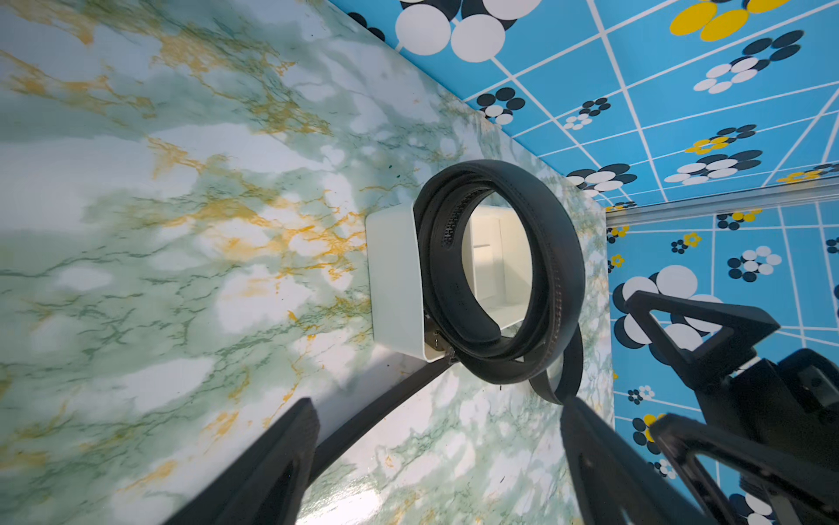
* **L/R of the belt at (505, 359) w.r.t. gripper:** Right.
* **the belt at (505, 359) forward distance from tips along the approach axis:** 8.3 cm.
